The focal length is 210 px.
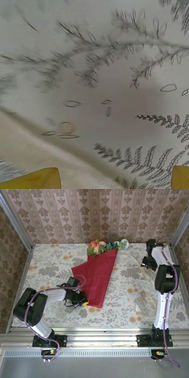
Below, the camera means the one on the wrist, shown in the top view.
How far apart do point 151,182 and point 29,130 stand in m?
0.08

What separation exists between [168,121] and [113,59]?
4.6 cm

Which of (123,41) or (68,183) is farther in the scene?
(68,183)

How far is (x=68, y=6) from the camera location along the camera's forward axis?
0.327ft

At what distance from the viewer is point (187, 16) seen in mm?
99

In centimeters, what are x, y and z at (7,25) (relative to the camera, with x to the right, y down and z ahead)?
(-4.1, -3.3, 10.3)

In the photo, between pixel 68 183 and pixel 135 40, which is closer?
pixel 135 40

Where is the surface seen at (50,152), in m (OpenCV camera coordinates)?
(-0.024, 0.033, 0.120)

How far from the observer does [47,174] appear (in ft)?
0.27

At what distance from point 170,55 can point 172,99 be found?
0.077 feet

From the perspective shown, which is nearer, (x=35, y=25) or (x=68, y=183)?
(x=35, y=25)

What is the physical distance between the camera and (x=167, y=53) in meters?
0.10

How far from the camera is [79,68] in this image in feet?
0.35

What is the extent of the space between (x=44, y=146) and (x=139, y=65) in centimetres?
6.8

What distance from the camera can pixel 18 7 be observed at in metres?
0.10

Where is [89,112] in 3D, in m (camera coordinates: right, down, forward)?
(-0.002, 0.010, 0.113)

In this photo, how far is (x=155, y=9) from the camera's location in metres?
0.10

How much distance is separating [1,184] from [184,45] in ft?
0.33

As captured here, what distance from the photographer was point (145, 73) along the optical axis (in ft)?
0.35

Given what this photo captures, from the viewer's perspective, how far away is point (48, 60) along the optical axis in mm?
107

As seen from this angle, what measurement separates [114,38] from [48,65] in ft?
0.12
